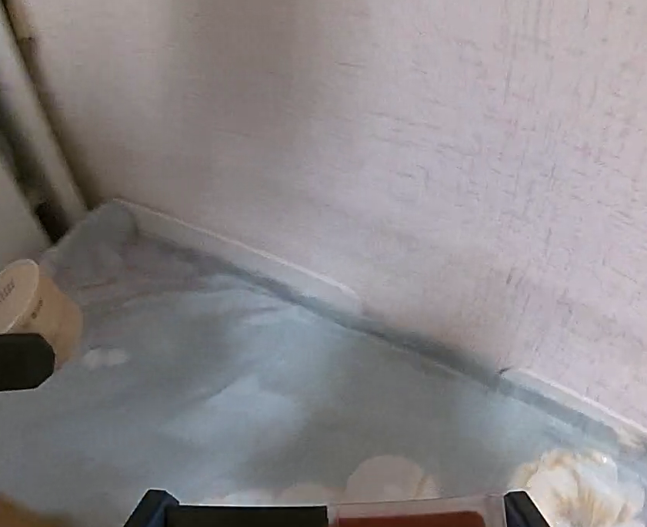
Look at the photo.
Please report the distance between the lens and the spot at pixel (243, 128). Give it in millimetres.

268 millimetres

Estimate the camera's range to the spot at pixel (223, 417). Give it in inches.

11.5 inches

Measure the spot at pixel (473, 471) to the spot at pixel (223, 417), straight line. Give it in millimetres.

164 millimetres

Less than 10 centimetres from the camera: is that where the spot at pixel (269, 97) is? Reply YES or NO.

NO

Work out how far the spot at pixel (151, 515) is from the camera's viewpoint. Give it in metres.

0.090 metres

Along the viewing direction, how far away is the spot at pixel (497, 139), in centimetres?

19.3 centimetres

